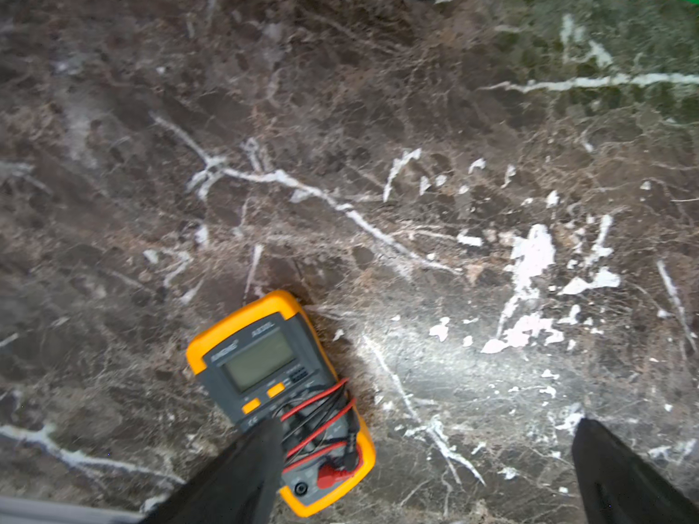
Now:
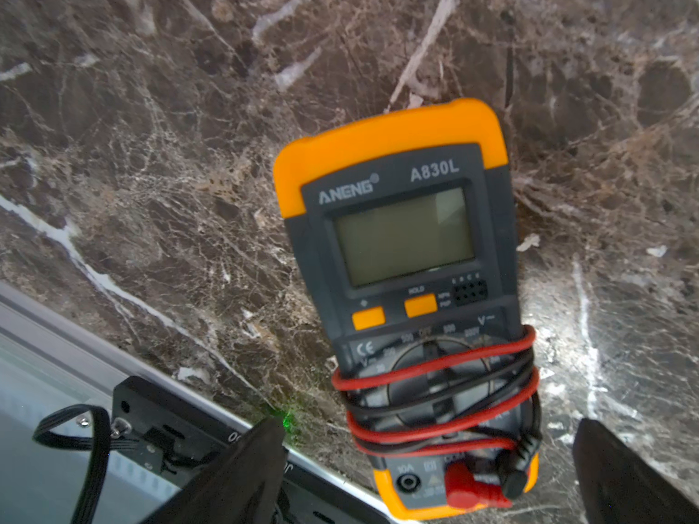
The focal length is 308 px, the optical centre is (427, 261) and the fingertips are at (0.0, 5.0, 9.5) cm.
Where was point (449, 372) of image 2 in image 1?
[300, 416]
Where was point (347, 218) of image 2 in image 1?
[228, 362]
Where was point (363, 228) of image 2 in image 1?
[237, 364]
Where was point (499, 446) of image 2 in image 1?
[342, 446]
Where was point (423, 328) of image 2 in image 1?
[280, 400]
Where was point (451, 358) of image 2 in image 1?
[297, 407]
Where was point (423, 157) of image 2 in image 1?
[256, 325]
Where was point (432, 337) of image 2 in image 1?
[286, 403]
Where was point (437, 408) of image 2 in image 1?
[301, 437]
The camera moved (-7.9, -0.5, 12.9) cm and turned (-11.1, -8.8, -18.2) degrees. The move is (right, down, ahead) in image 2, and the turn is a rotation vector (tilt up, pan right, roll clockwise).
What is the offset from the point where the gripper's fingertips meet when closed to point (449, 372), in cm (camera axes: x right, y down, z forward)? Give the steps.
Match in image 1: (300, 416)
Lens distortion: small
With the camera's turn undone = (300, 416) rotated by (11.1, 8.8, 18.2) degrees = (330, 308)
Shift in x = 330 - 449 = -119 px
Pixels from centre = 330 - 427 = -97 px
Depth = (focal length * move right - pixels from centre * move ahead) / shift = (308 * (-7.9) - (-97) * 12.9) / (-119) = (-2433.2 - (-1251.3)) / (-119) = -1181.9 / (-119) = 9.9 cm
Right of the camera ~ 0.7 cm
Down from the camera ~ 3.3 cm
Offset = (right, down, depth) - fingertips = (0.7, 3.3, 9.9) - (0.0, 5.0, 9.5) = (0.7, -1.7, 0.4) cm
Between the fingers? maybe
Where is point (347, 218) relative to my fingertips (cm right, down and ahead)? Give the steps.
Match in image 1: (228, 362)
Lens distortion: small
With the camera's turn undone = (228, 362) rotated by (11.1, 8.8, 18.2) degrees = (283, 242)
Shift in x = 283 - 347 = -64 px
Pixels from centre = 283 - 427 = -144 px
Depth = (focal length * move right - pixels from centre * move ahead) / shift = (308 * (-7.9) - (-144) * 12.9) / (-64) = (-2433.2 - (-1857.6)) / (-64) = -575.6 / (-64) = 9.0 cm
Right of the camera = (x - centre x) * depth / focal length = (347 - 427) * 9.0 / 308 = -2.3 cm
Down from the camera = (y - centre y) * depth / focal length = (218 - 261) * 9.0 / 308 = -1.3 cm
Offset = (right, down, depth) - fingertips = (-2.3, -1.3, 9.0) - (0.0, 5.0, 9.5) = (-2.3, -6.3, -0.5) cm
Between the fingers? no
